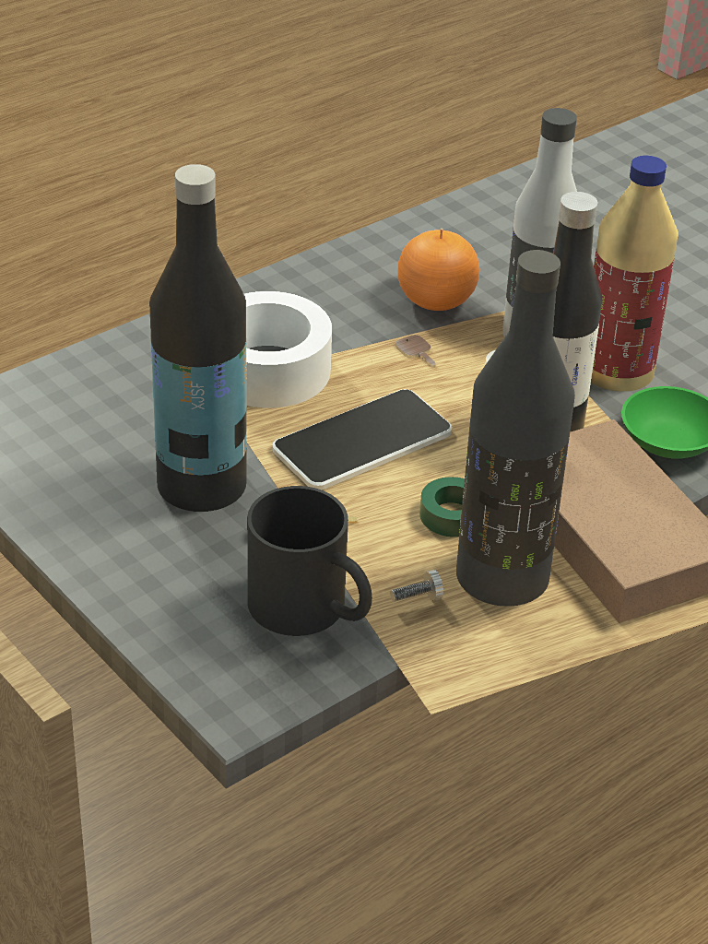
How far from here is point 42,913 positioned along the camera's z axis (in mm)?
1345

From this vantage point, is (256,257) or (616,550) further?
(256,257)

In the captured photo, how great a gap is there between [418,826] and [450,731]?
158 mm

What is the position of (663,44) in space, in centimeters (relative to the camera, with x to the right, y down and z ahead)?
(60.6, -83.8, 367.7)

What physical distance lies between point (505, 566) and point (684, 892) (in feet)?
2.79

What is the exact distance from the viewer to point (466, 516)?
1.46 meters

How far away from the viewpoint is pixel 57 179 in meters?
3.32

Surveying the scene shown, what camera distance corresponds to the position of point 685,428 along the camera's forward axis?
65.74 inches

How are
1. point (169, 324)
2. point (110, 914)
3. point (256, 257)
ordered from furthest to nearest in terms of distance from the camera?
point (256, 257) > point (110, 914) > point (169, 324)

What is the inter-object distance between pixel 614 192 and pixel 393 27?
1.95m

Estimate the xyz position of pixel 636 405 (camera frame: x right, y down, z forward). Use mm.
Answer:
(251, -59, 1669)

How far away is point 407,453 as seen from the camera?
1631 millimetres

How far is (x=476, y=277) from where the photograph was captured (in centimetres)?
177.9

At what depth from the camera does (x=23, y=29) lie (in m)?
3.76

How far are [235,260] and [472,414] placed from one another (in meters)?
1.78

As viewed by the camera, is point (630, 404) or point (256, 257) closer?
point (630, 404)

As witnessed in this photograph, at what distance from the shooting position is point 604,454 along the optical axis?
5.191 feet
